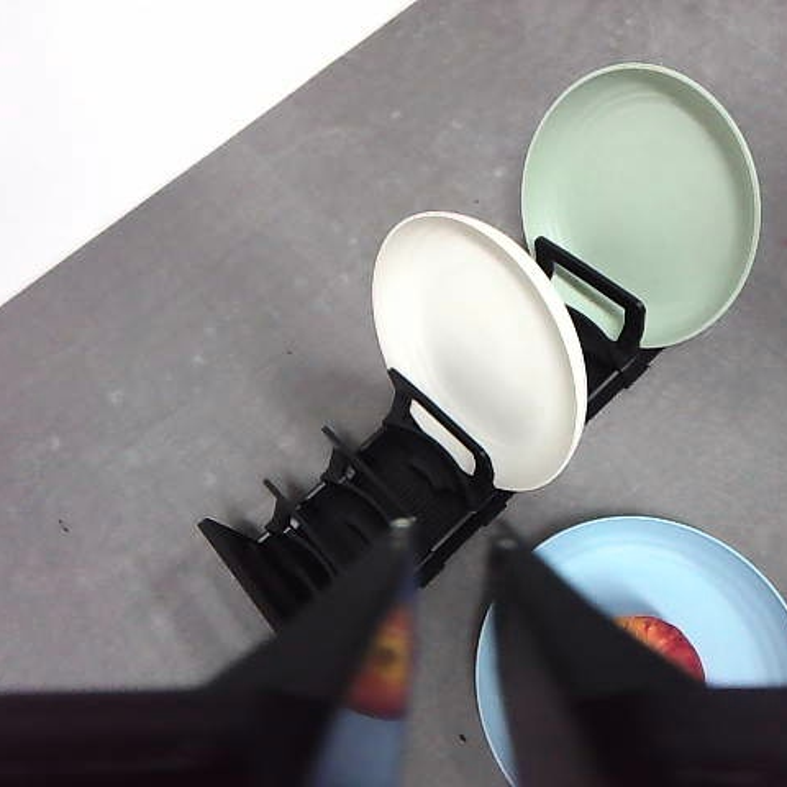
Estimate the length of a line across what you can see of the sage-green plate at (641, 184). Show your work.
Physical size ≈ 19.4 cm
Edges: (548, 110), (745, 278)
Size in the image = √((745 - 548)² + (278 - 110)²) = 259 px
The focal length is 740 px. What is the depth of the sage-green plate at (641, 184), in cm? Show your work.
Distance = focal length · physical size / size in the image = 740 · 19.4 / 259 = 55.4 cm
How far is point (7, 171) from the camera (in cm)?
69.3
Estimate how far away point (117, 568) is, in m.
0.597
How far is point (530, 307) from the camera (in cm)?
46.3
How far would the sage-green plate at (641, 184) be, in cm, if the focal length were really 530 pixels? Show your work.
Distance = focal length · physical size / size in the image = 530 · 19.4 / 259 = 39.7 cm
